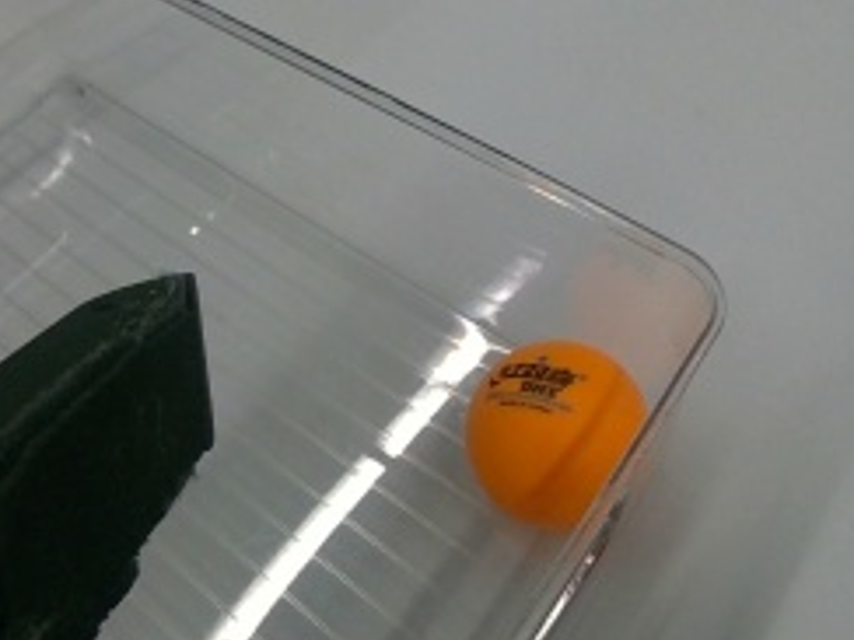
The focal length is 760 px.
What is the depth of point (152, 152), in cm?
26.0
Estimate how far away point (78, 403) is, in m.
0.06
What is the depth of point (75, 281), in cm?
23.2
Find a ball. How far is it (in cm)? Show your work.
Location: (554, 424)
Opposite edges: (496, 503), (601, 350)
Size in pixels = √((601 - 496)² + (503 - 350)²) = 186 px
Real size ≈ 3.8 cm
Depth = focal length · real size / size in pixels = 760 · 3.8 / 186 = 15.5 cm
